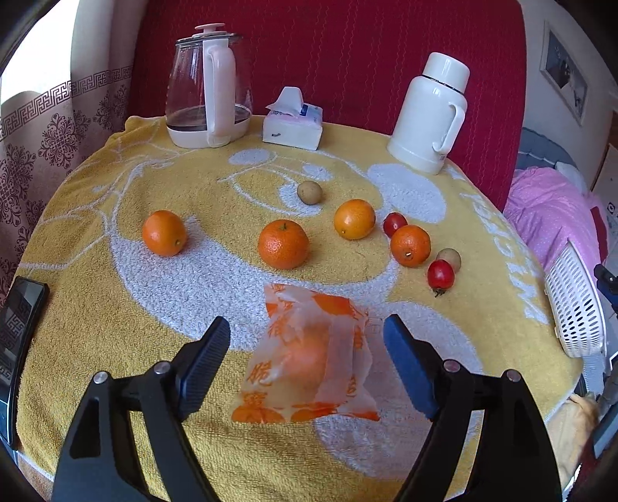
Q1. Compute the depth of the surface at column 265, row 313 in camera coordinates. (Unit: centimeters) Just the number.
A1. 16.3

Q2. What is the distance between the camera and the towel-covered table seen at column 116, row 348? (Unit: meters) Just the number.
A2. 0.115

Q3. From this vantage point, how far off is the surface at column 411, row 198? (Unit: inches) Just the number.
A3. 12.1

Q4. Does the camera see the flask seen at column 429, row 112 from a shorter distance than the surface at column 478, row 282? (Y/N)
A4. N

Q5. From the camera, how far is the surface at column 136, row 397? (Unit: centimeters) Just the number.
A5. 5.4

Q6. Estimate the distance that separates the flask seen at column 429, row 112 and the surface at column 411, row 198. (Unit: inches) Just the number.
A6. 7.4

